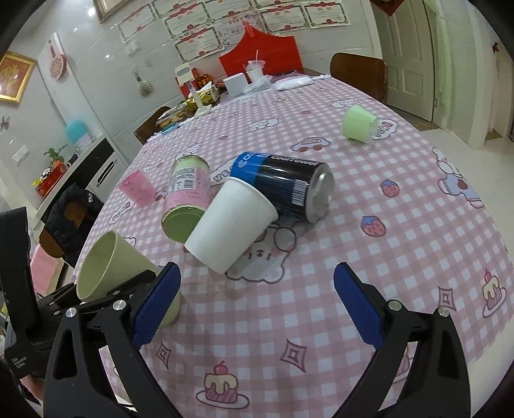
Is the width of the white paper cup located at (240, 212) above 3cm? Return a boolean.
true
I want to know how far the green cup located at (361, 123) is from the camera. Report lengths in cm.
25.4cm
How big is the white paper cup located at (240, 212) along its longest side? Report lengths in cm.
8.8cm
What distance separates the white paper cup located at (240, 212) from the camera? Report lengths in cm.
19.1cm
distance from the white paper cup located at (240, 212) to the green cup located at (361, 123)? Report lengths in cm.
23.0cm
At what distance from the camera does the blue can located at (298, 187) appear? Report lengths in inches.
7.2in
